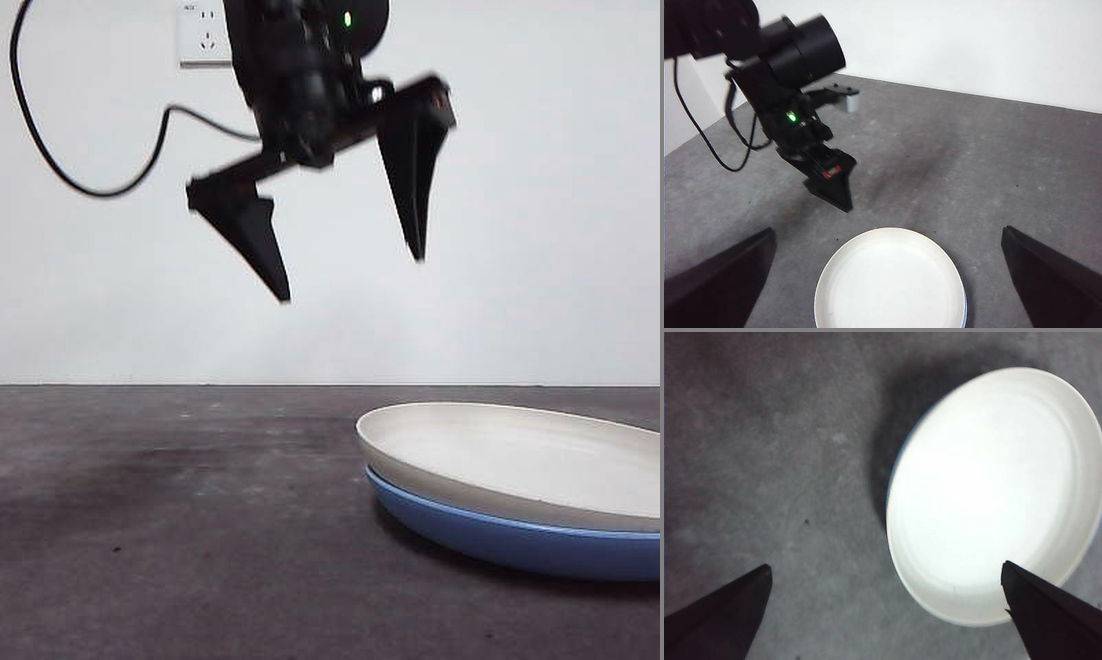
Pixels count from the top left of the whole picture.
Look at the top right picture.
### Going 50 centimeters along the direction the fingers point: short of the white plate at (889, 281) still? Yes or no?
no

